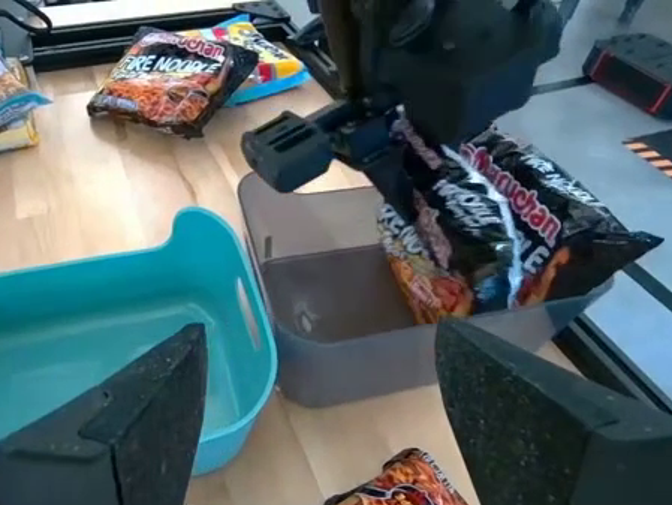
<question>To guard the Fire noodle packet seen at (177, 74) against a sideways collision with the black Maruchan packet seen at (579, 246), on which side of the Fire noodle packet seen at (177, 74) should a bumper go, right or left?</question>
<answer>right</answer>
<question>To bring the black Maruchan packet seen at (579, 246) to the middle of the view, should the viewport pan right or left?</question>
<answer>right</answer>
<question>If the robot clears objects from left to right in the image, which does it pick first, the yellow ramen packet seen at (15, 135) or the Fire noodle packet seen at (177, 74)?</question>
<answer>the yellow ramen packet</answer>
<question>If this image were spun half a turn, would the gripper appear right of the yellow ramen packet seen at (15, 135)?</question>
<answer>no</answer>
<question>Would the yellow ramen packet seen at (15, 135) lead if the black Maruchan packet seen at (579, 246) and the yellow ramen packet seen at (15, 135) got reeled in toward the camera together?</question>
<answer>no</answer>
